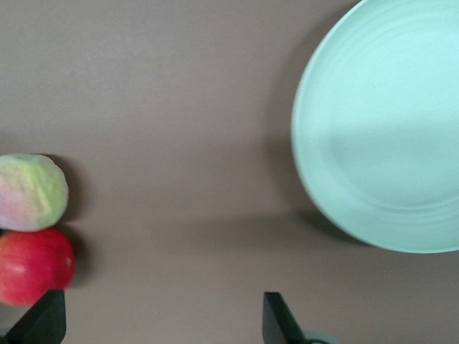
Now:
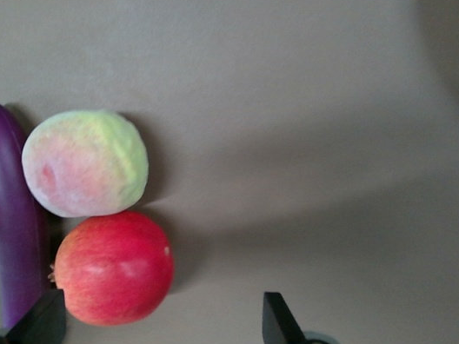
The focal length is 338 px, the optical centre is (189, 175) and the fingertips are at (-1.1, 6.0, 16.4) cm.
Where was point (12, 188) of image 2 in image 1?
out of view
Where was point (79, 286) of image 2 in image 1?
out of view
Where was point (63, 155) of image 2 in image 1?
[0, 190]
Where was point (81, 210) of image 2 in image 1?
[9, 227]
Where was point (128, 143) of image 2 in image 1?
[49, 188]
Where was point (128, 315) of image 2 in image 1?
[29, 301]
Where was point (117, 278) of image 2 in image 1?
[25, 276]
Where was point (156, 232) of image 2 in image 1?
[61, 247]
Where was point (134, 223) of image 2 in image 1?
[47, 239]
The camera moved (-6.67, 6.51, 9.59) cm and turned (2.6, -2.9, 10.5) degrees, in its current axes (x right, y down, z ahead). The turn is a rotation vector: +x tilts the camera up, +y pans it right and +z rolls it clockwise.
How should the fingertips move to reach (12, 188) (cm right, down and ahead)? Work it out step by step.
In image 1: out of view, so can't triangulate
Depth ≈ 23.7 cm
Right of the camera = (x − centre x) × depth / focal length = (12 − 189) × 23.7 / 338 = -12.4 cm
Down from the camera = (y − centre y) × depth / focal length = (188 − 175) × 23.7 / 338 = 0.9 cm
Offset = (right, down, depth) − fingertips = (-12.4, 0.9, 23.7) − (-1.1, 6.0, 16.4) = (-11.3, -5.1, 7.3) cm
Would closing now pinch that exact spot? no
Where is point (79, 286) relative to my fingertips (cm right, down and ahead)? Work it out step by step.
In image 1: out of view, so can't triangulate
Depth ≈ 20.5 cm
Right of the camera = (x − centre x) × depth / focal length = (79 − 189) × 20.5 / 338 = -6.7 cm
Down from the camera = (y − centre y) × depth / focal length = (286 − 175) × 20.5 / 338 = 6.7 cm
Offset = (right, down, depth) − fingertips = (-6.7, 6.7, 20.5) − (-1.1, 6.0, 16.4) = (-5.6, 0.7, 4.1) cm
Would closing now pinch that exact spot? no
